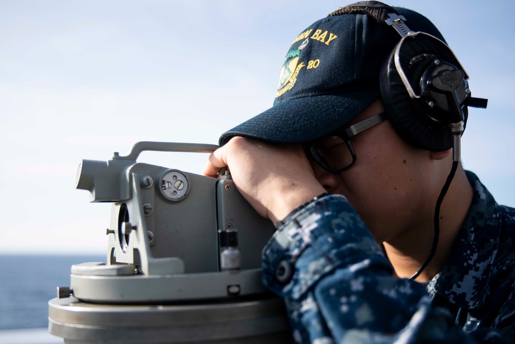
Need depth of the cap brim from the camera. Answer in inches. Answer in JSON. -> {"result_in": 28.5}
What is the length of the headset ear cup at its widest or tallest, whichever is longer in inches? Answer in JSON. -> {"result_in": 4.1}
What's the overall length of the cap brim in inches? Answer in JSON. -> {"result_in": 6.8}
